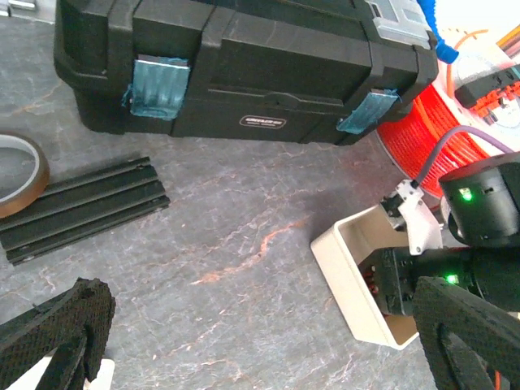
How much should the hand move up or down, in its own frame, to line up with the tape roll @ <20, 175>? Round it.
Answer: Move 4 centimetres down.
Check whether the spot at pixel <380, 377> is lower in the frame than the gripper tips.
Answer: Yes.
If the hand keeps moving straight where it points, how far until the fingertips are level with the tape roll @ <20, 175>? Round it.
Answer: Close to 22 centimetres.
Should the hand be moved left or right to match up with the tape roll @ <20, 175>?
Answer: It's left for the tape roll @ <20, 175>.
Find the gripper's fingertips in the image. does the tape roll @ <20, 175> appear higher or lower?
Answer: In the image, the tape roll @ <20, 175> appears higher than the gripper's fingertips.
